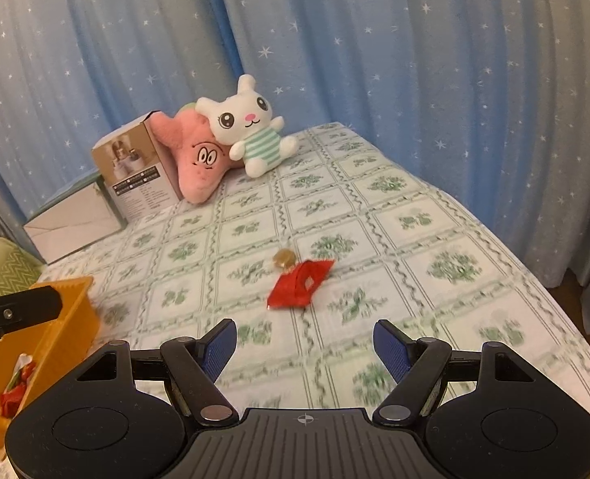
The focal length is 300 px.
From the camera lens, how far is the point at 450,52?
0.58 metres

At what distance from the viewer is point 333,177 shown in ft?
1.54

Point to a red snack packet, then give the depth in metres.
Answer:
(300,284), 0.283 metres

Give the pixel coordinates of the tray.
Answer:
(71, 308)

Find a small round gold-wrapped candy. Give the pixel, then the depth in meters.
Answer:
[283,258], 0.341 meters

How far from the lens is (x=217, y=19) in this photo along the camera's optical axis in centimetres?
56.1

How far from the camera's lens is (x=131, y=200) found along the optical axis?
56.5cm

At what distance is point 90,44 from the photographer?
2.093 ft

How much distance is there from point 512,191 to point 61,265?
1330 millimetres

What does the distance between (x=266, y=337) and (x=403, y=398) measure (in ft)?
0.73

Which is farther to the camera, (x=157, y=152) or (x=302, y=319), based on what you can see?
(x=157, y=152)

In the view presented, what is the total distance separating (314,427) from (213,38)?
75.6cm

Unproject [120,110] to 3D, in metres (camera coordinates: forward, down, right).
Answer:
(0.791, -0.412, -0.552)

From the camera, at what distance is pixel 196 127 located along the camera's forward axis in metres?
0.54

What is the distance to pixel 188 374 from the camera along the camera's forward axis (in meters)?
0.07

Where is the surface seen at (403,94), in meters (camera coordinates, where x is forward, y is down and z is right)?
(0.698, -0.382, 0.278)

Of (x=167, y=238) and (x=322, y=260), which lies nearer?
(x=322, y=260)

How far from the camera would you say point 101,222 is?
0.55 m

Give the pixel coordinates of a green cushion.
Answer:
[4, 268]

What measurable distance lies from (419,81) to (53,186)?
4.355 feet

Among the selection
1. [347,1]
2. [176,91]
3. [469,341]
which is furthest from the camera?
[176,91]
